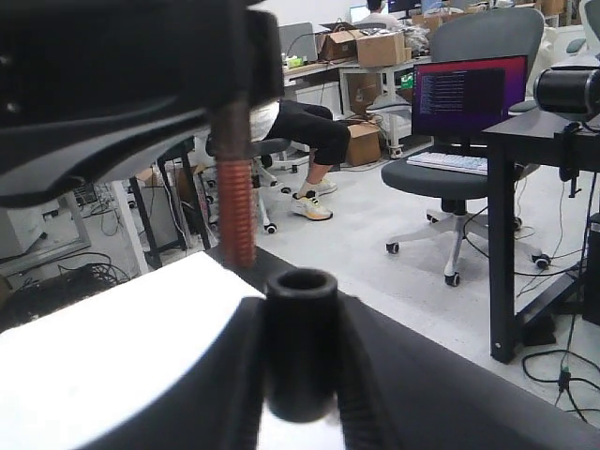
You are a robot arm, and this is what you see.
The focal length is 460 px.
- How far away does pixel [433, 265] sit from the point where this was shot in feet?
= 6.6
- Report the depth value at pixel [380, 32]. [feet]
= 11.5
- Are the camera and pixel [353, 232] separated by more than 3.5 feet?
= yes
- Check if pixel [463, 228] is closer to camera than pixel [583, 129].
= no
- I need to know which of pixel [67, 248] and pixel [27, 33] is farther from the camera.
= pixel [67, 248]
